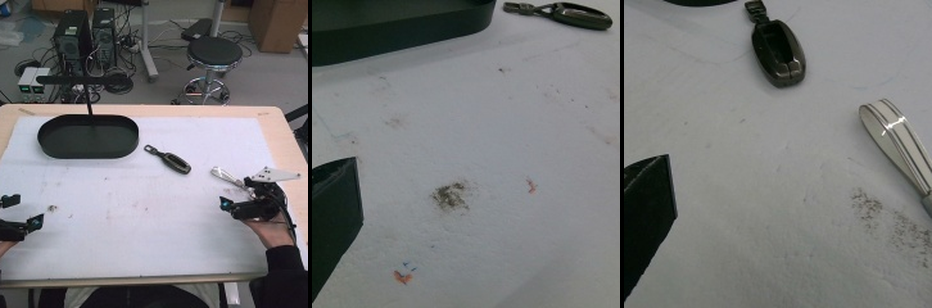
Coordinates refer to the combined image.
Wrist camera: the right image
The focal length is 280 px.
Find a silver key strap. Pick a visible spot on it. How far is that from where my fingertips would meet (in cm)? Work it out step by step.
Where the fingertips would meet: pixel (798, 170), depth ≈ 11.2 cm
Silver key strap: pixel (900, 141), depth ≈ 17.5 cm
Forward = object depth - fingertip depth = 17.5 - 11.2 = 6.3 cm
Right of the fingertips ≈ 6.9 cm
Down from the fingertips ≈ -1.4 cm
Total distance = sqrt(forward^2 + right^2 + down^2) = sqrt(6.3^2 + 6.9^2 + (-1.4)^2) = 9.4 cm
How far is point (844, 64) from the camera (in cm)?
24.7
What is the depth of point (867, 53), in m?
0.255
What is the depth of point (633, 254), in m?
0.070
